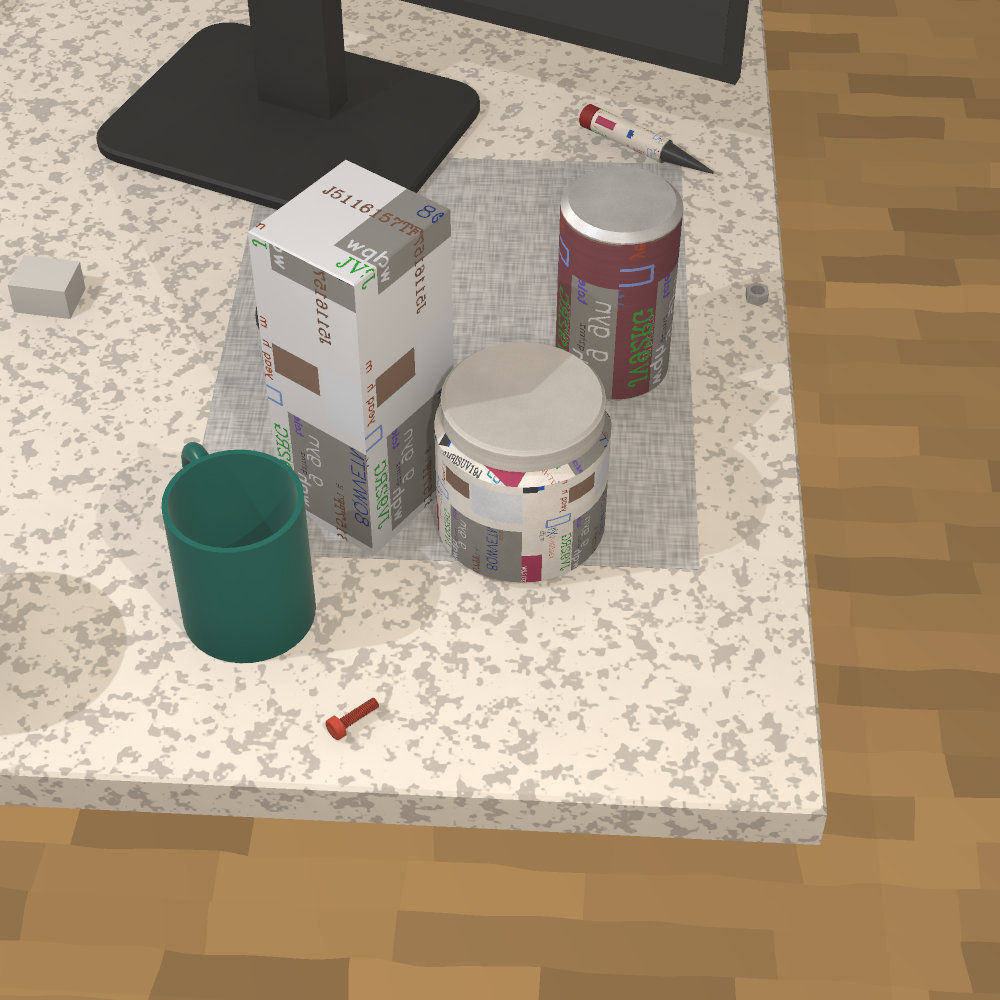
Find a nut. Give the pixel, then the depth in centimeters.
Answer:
(757, 290), 111.0 centimeters

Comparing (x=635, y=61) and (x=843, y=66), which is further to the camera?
(x=843, y=66)

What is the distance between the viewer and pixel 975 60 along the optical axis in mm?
2485

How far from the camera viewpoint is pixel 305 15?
116.5 centimetres

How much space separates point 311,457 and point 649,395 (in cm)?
21.6

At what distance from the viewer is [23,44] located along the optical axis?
1296mm

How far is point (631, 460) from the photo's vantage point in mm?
1013

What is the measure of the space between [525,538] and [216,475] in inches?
6.20

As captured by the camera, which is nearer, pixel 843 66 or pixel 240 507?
pixel 240 507

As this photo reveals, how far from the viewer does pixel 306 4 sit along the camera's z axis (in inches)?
45.60

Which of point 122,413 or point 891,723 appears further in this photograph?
point 891,723

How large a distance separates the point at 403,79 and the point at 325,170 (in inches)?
4.47

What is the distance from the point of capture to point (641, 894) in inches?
62.73

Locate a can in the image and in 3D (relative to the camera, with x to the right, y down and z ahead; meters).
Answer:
(619, 276), at (0.064, -0.119, 0.974)

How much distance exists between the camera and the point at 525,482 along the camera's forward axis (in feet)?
2.927

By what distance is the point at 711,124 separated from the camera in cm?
123.2

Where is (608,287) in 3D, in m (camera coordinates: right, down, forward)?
(0.058, -0.114, 0.980)

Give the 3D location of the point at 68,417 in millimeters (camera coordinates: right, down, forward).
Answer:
(-245, -47, 1036)

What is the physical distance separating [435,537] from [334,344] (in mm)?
149
